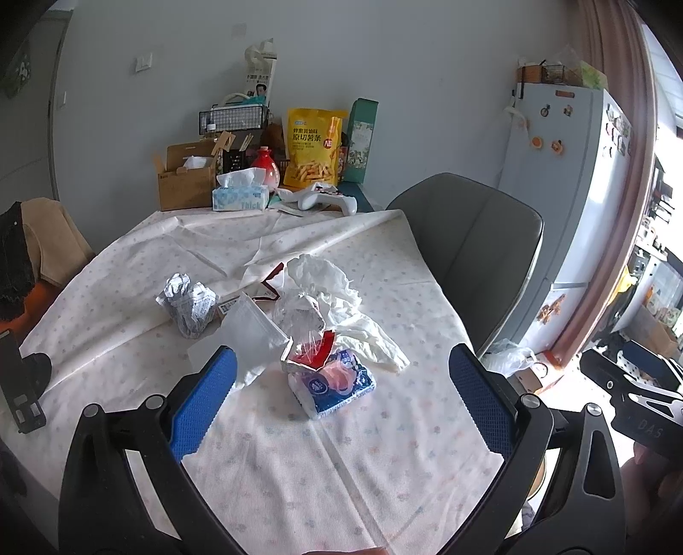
The distance from the camera to the torn red-and-white wrapper at column 310, row 352 comes out to 24.4 cm.
The distance from the camera to the crumpled white plastic sheet at column 337, row 295 comes out to 33.0 cm.
As far as I can tell, the light-blue tissue box at column 241, row 194 is 59.4 cm from the camera.
The distance from the camera to the white game controller at column 327, row 199 is 65.9 cm.
